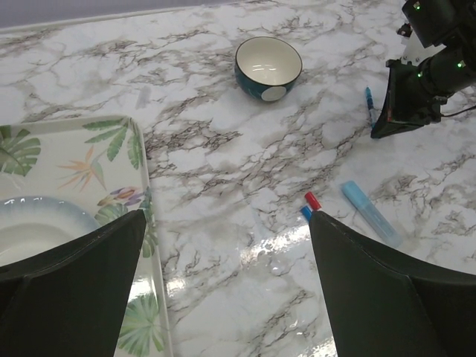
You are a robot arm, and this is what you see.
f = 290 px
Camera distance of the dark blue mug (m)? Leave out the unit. 0.524
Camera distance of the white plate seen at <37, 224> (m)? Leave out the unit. 0.346
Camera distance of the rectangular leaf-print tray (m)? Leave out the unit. 0.423
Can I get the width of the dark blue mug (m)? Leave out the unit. 0.111
